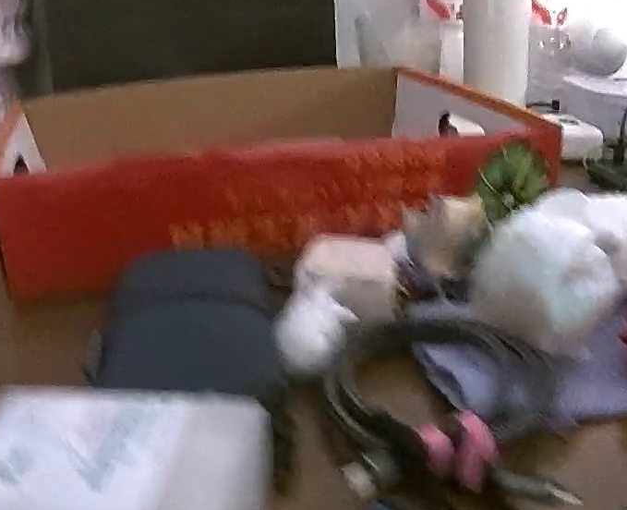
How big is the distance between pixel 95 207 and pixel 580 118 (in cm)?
48.1

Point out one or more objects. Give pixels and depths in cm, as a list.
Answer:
- white cotton-swab box (103,508): 15.3 cm

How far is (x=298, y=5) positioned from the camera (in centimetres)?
58.9

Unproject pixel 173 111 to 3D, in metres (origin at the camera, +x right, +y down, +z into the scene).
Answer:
(-0.111, -0.118, 0.547)

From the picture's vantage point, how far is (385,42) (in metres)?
0.649

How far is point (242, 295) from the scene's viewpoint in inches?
11.33

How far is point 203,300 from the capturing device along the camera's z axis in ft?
0.913

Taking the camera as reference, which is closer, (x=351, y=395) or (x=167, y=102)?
(x=351, y=395)

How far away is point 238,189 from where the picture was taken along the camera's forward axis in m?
0.355

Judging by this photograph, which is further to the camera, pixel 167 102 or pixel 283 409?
pixel 167 102

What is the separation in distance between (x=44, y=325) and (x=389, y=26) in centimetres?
48.1

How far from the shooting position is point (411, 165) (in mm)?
376

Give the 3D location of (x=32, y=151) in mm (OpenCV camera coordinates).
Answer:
(-208, -81, 486)

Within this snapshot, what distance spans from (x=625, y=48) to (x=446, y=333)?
2.031ft

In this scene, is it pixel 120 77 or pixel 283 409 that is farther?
pixel 120 77

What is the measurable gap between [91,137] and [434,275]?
328mm

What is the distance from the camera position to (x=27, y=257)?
1.097 ft

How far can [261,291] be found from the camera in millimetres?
300
